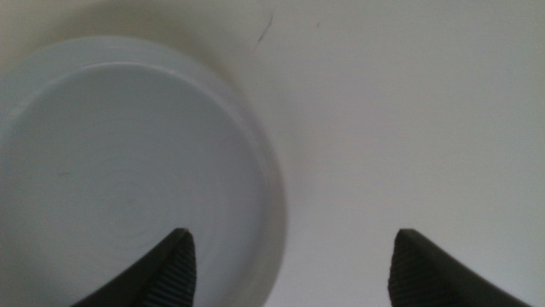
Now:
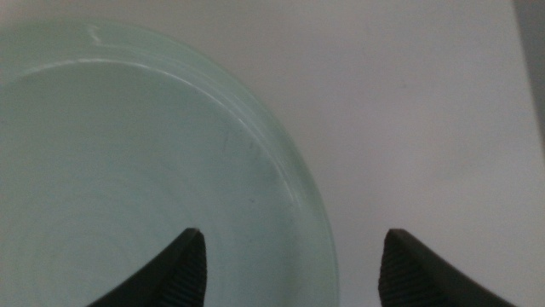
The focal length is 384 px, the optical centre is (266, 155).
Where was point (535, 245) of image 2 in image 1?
out of view
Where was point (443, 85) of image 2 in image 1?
out of view
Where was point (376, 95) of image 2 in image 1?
out of view
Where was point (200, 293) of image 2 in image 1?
on the gripper
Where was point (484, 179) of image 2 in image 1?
out of view
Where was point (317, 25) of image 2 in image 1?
out of view
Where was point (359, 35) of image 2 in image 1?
out of view
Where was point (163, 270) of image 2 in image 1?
on the gripper
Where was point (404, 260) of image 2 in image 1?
on the gripper
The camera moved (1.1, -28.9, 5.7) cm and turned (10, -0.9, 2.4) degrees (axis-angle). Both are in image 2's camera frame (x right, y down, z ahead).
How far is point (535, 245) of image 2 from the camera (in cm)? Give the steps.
In image 1: out of view, so can't triangulate
Depth ~ 13.9 cm
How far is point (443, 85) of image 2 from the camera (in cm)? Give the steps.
In image 1: out of view, so can't triangulate
Depth ~ 14.5 cm
